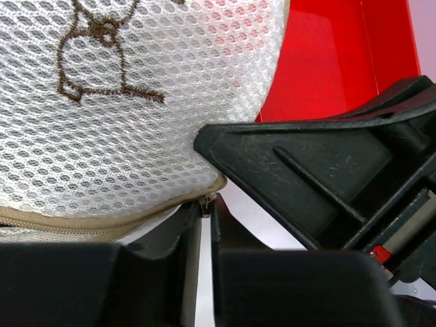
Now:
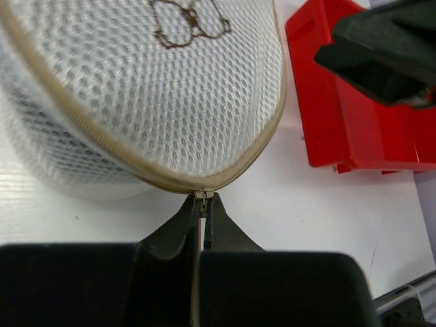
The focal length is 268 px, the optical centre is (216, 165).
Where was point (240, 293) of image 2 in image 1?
on the gripper
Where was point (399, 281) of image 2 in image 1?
hidden
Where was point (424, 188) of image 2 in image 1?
hidden
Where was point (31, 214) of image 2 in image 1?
out of view
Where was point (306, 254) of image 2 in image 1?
on the gripper
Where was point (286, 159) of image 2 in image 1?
hidden
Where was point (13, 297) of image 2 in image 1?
on the gripper
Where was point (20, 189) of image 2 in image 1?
out of view
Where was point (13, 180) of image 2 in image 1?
out of view
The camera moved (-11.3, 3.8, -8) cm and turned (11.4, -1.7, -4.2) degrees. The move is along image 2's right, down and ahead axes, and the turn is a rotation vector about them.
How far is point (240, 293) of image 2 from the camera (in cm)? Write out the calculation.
Match in image 1: it moves with the camera, so can't triangulate
Depth ≈ 3.1 cm
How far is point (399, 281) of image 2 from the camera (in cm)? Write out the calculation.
Match in image 1: hidden, so can't triangulate
Depth ≈ 48.0 cm
